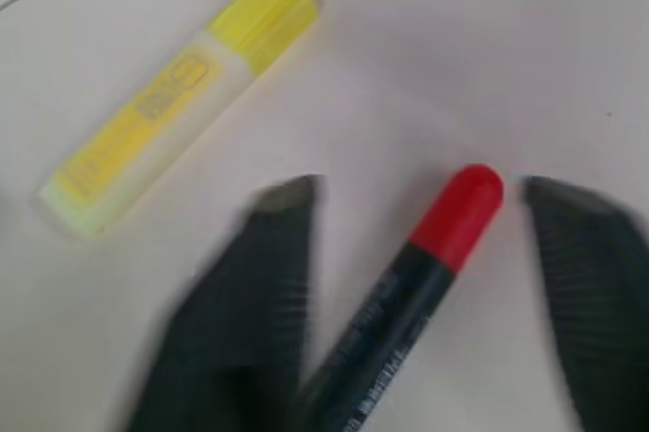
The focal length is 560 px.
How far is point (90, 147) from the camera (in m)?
0.178
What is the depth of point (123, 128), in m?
0.180
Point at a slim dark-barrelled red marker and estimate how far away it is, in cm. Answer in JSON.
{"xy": [411, 284], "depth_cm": 14.6}
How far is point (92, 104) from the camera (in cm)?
19.4
